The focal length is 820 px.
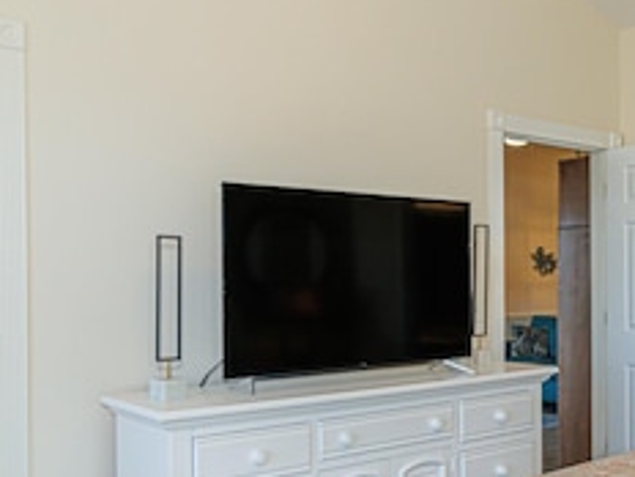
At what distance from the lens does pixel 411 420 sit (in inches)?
115

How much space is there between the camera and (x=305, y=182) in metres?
3.28

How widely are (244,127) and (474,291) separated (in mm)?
1267

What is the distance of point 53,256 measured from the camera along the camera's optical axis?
9.21ft

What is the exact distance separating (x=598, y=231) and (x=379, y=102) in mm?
1598

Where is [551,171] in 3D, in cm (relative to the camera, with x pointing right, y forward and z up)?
(225, 765, 63)

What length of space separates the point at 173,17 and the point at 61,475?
5.21ft

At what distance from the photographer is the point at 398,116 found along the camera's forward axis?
3.56 meters

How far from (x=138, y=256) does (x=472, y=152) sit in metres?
1.62

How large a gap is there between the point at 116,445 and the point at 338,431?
2.40 ft

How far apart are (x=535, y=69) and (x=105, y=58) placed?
2.10 meters

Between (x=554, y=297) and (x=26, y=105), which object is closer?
(x=26, y=105)

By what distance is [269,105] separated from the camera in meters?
3.24

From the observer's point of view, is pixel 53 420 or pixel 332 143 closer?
pixel 53 420

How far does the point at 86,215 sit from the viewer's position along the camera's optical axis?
9.42 feet

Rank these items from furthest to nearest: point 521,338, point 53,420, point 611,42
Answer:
1. point 521,338
2. point 611,42
3. point 53,420

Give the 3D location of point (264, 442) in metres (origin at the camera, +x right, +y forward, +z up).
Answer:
(-0.15, 2.60, -0.64)

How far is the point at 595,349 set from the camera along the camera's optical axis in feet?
14.1

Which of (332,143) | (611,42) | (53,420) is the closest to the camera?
(53,420)

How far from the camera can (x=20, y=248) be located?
8.98 ft

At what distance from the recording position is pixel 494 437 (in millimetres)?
3140

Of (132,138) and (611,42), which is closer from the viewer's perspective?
(132,138)

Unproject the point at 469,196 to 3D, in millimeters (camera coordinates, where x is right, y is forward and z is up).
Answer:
(709, 3738, 190)
